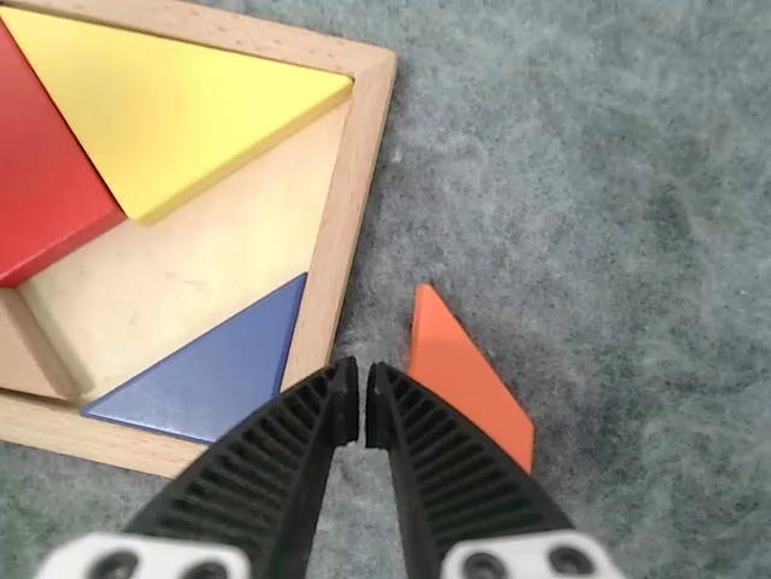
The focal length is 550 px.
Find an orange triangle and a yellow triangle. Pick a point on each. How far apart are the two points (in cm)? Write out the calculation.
Orange triangle: at (448, 364), depth ≈ 14.2 cm
Yellow triangle: at (166, 115), depth ≈ 14.6 cm
Gap across the image ≈ 10.0 cm
Depth gap = 14.6 - 14.2 = 0.4 cm
Distance = √(gap across the image² + depth gap²) = √(10.0² + 0.4²) = 10.0 cm
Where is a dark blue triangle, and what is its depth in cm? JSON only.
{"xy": [215, 380], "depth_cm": 14.2}
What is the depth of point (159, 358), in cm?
15.1
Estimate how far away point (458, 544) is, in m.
0.08
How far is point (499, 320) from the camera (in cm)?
15.4
